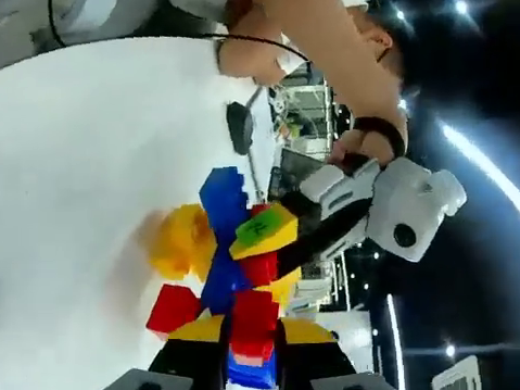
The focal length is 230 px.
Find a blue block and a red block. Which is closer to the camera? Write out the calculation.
Blue block: pixel (223, 198), depth ≈ 14.6 cm
Red block: pixel (177, 306), depth ≈ 12.1 cm
Compare the depths: 12.1 < 14.6
Closer to the camera: red block
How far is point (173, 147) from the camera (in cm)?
21.3
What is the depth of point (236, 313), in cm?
11.6
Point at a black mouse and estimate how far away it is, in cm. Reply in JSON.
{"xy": [240, 121], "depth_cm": 37.3}
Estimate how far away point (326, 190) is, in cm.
15.4
